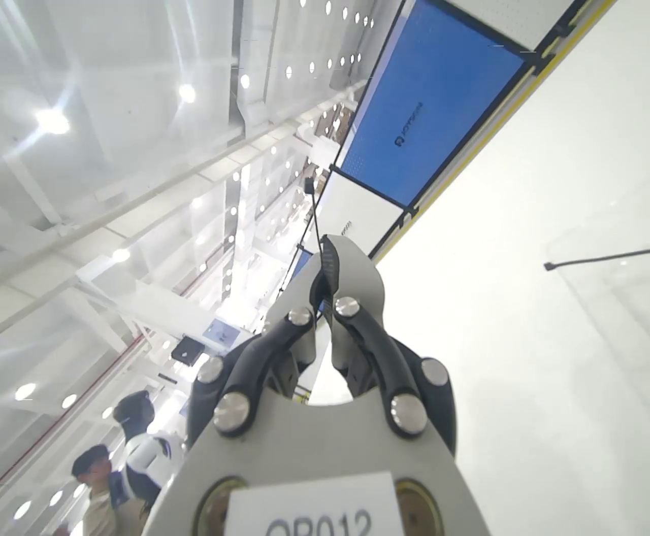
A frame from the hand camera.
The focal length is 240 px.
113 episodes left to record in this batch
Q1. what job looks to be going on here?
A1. It looks like a thin black cable-like item is being handled over the white surface.

Q2. I'm wondering how far the spot at pixel [222, 126] is from the table near [509, 229]. (in inches) Number only.
A2. 370.5

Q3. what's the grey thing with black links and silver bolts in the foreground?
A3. a two-jaw robot gripper

Q4. Measure how much further back the spot at pixel [222, 126] is relative to the table near [509, 229]. (in inches) Number only.
A4. 292.0

Q5. Is the spot at pixel [197, 348] less than 90 in out from the lens? (Y/N)
A5. N

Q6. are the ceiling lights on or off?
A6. on

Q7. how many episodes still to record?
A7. 113 episodes

Q8. does the spot at pixel [538, 310] sit further than 3.2 in away from the lens
(Y/N)
A8. Y

